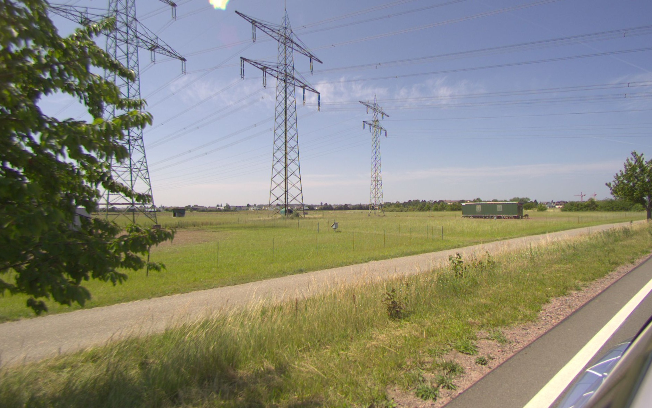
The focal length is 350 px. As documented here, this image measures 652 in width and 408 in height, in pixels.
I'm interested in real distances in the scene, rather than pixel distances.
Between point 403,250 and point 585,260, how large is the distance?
9558 mm

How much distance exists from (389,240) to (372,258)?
8461mm

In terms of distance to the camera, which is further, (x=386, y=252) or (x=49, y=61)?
(x=386, y=252)

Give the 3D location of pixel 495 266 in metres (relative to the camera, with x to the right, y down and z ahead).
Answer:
(5.23, 1.85, 10.74)

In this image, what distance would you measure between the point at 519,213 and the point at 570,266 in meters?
70.5

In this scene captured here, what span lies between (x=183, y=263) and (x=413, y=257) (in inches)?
411

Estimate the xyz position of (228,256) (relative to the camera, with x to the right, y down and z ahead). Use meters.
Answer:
(-4.78, 2.47, 16.82)

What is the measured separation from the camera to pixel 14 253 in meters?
3.07

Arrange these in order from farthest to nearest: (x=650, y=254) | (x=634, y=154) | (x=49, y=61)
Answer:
1. (x=634, y=154)
2. (x=650, y=254)
3. (x=49, y=61)

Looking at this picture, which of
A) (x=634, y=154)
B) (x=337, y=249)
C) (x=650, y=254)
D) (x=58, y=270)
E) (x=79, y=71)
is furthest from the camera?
(x=634, y=154)

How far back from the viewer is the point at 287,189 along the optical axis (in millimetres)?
62959

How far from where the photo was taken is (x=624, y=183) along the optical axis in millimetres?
33895

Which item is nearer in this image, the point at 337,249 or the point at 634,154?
the point at 337,249

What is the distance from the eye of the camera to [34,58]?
259 centimetres

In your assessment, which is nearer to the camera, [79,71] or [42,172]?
[79,71]

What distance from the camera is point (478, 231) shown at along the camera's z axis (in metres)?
31.3

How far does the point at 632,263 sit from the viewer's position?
348 inches

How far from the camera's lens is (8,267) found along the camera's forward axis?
3.12m

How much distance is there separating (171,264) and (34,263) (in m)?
12.2

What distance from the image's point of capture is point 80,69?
2549 millimetres

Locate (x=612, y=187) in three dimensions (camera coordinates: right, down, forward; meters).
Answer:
(28.51, -1.55, 34.73)

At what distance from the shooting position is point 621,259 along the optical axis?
903 cm

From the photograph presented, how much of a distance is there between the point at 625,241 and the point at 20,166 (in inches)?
759
